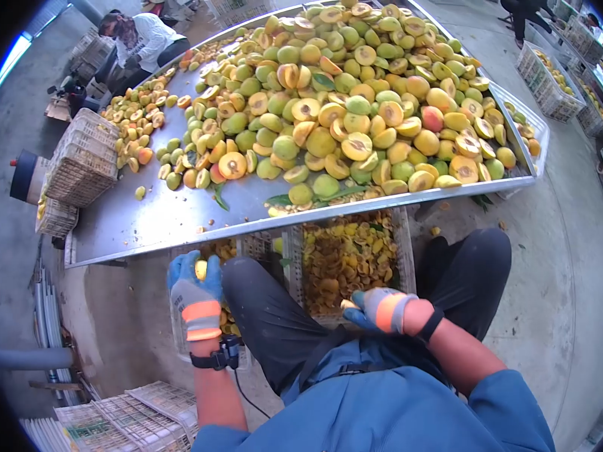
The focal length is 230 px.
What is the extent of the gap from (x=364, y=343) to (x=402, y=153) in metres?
0.413

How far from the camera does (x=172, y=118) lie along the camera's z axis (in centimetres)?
83.6

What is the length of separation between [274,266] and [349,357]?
1.903ft

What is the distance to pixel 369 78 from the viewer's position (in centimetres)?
55.2

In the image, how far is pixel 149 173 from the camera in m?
0.789

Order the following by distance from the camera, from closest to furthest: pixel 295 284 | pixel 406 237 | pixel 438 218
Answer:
pixel 406 237 → pixel 295 284 → pixel 438 218

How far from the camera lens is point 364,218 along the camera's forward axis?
0.815 m

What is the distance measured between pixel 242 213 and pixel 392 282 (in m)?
0.531

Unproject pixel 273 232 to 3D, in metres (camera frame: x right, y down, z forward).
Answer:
(-0.124, 0.028, 1.009)

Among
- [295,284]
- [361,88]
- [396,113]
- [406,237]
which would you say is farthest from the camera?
[295,284]

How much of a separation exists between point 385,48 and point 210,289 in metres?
0.771

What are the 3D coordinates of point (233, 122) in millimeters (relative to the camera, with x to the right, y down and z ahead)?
(-208, -308, 624)

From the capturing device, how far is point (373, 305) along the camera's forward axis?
379 millimetres

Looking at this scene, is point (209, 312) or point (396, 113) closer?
point (209, 312)

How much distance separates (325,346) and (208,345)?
0.268 metres

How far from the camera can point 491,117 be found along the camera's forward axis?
435mm

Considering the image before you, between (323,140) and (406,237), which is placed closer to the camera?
(323,140)

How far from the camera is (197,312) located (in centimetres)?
35.4

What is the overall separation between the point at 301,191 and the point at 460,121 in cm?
42.6

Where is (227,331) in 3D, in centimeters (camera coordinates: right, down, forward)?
(-33.9, 47.2, 93.0)

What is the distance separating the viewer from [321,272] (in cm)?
74.6

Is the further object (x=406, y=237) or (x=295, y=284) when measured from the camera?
(x=295, y=284)

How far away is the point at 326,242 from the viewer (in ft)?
2.650
